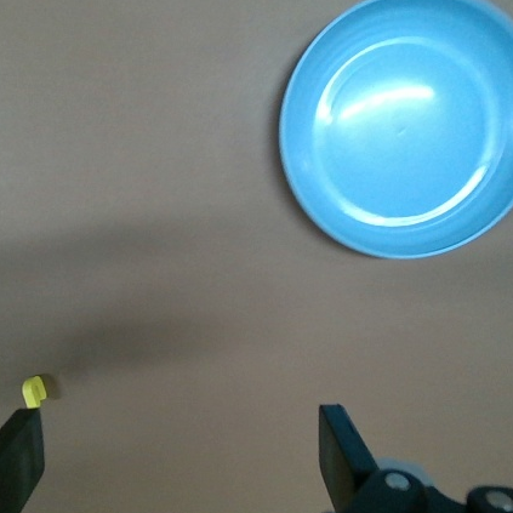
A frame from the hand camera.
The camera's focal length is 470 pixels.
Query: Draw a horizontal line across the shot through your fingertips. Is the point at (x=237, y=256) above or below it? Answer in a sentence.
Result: In the shot, the point at (x=237, y=256) is above the fingertips.
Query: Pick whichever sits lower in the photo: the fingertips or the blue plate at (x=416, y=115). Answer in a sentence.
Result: The fingertips are lower in the photo.
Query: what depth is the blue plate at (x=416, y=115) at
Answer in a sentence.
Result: Judging by eye, the blue plate at (x=416, y=115) is 36.5 cm from the camera.
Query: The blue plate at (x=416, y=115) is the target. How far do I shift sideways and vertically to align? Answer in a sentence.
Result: The horizontal and vertical correction to target the blue plate at (x=416, y=115) is 17.2 cm to the right and 13.4 cm up.
